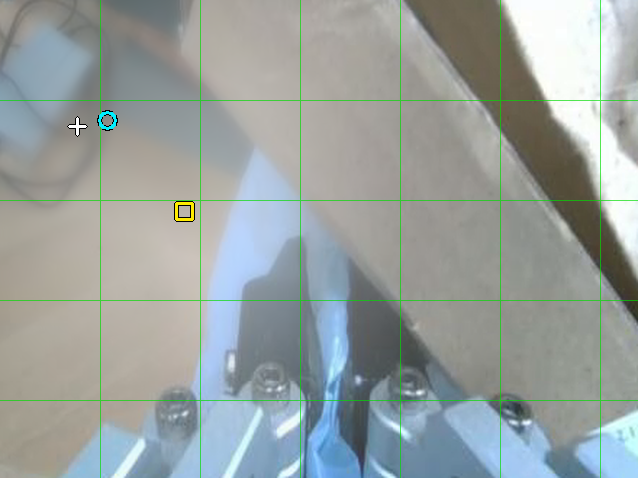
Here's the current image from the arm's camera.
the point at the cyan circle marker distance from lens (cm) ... 102.6
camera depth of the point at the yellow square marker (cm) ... 101.3
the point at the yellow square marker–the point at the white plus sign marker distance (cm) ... 27.0
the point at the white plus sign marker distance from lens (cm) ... 98.6
